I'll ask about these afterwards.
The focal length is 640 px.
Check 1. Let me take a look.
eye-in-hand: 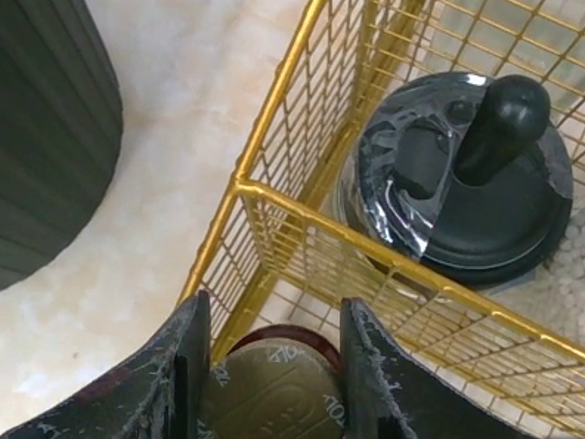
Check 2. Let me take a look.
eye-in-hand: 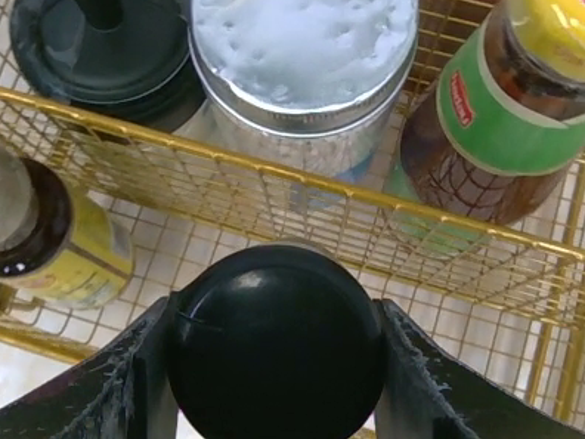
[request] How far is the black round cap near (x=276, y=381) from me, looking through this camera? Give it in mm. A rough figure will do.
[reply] 119 mm
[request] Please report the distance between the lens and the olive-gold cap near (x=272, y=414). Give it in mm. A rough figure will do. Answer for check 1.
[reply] 116 mm
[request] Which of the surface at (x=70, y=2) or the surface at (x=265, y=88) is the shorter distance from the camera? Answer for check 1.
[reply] the surface at (x=70, y=2)
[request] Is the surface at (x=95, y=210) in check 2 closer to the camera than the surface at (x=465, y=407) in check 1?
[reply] no
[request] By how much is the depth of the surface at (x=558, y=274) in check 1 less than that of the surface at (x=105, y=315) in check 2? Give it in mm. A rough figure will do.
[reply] 151 mm
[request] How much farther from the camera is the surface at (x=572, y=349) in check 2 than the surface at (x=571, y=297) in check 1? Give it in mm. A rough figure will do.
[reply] 109 mm
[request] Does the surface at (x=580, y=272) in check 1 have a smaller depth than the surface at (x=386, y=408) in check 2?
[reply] no
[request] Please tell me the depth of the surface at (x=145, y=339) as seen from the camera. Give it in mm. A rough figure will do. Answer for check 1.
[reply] 313 mm
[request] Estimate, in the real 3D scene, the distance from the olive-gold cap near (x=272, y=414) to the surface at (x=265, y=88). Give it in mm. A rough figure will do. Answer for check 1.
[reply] 252 mm
